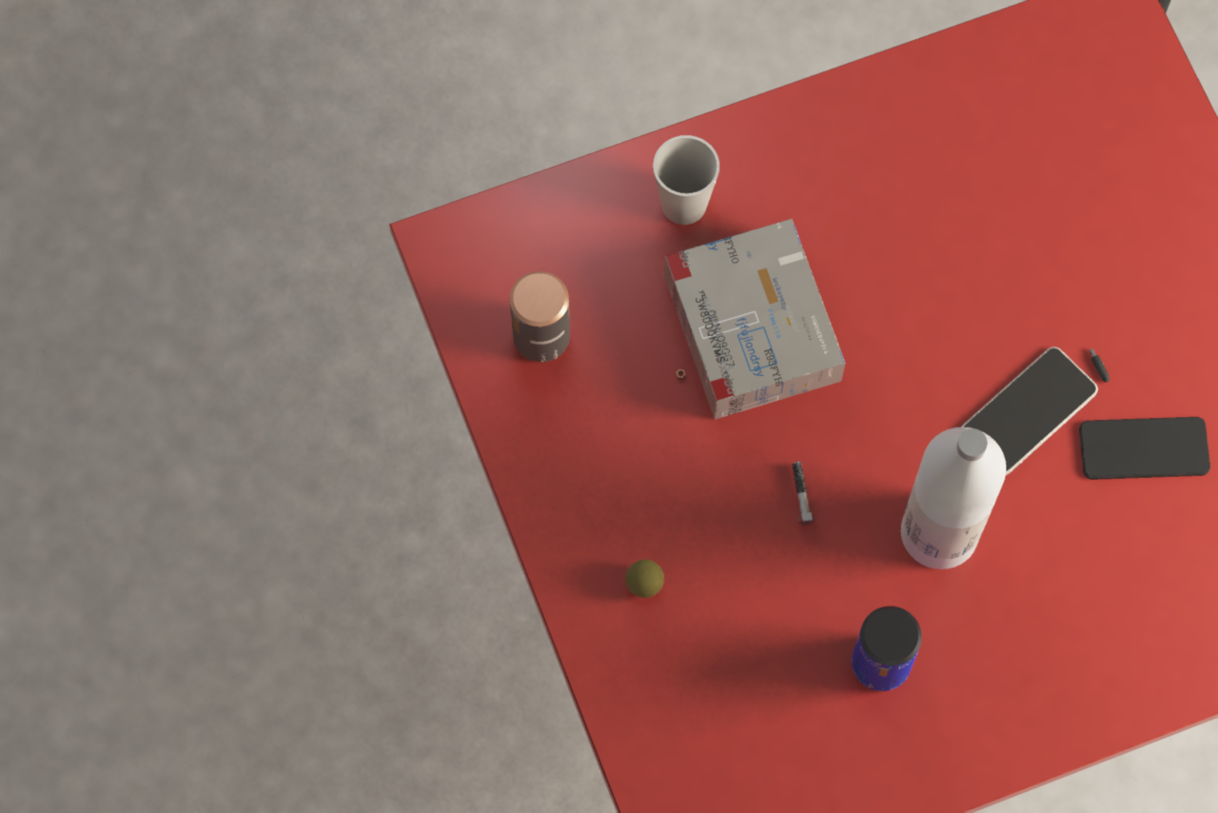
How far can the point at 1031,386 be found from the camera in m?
3.272

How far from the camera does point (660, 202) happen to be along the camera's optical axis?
3.334m

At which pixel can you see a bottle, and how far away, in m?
(952,497), 2.983 m

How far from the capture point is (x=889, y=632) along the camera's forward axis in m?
3.057

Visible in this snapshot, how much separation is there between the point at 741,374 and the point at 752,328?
57mm

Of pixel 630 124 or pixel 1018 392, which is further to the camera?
pixel 630 124

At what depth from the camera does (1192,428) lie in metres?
3.255

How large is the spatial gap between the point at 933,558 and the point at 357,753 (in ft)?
3.858

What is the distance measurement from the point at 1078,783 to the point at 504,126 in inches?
51.61

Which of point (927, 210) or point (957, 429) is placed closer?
point (957, 429)

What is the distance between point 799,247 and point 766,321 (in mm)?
100

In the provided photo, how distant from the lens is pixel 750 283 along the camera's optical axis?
3.257 metres

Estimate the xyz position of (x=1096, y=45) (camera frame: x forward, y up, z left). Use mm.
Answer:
(3427, 433, -585)

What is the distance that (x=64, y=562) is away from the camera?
414.2cm

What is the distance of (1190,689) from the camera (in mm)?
3162

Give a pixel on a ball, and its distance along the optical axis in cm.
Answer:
(644, 578), 316.0 cm

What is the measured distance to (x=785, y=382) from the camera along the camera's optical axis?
322.2cm

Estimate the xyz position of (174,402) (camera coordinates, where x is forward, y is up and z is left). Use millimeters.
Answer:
(4225, 6, 642)

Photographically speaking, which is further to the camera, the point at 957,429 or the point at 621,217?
the point at 621,217
